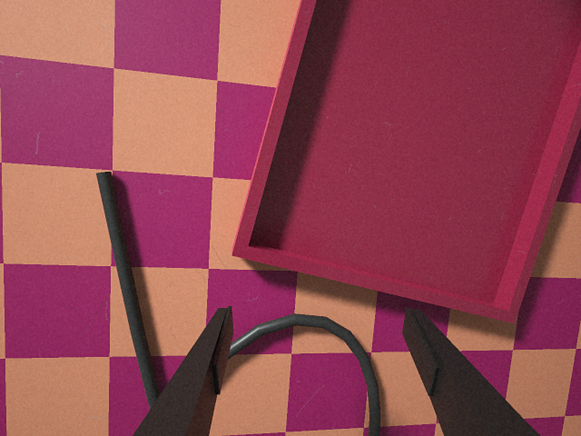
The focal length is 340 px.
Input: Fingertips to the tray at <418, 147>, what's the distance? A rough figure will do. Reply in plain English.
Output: It's 120 millimetres.
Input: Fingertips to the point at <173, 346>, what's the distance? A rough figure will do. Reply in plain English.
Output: It's 101 millimetres.
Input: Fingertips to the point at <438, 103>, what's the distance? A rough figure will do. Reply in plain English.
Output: It's 141 millimetres.
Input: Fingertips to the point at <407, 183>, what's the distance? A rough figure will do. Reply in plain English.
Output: It's 106 millimetres.
